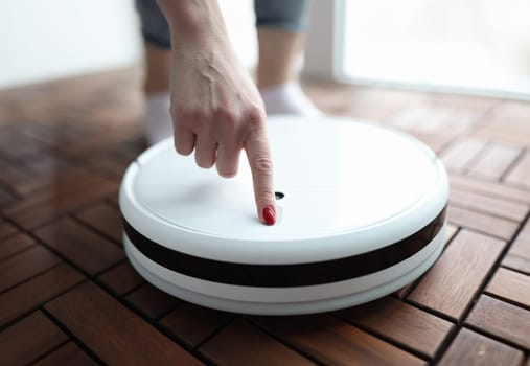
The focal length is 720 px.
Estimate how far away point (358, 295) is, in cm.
73.8
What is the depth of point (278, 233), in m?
0.726
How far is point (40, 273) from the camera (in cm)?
85.4
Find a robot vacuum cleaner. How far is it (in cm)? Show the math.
Location: (315, 229)
Endpoints: (123, 235), (446, 201)
Apparent size = √((446 − 123)² + (235 − 201)²) = 325 px
Actual size ≈ 34.5 cm
Depth = focal length × actual size ÷ apparent size = 720 × 34.5 ÷ 325 = 76.4 cm
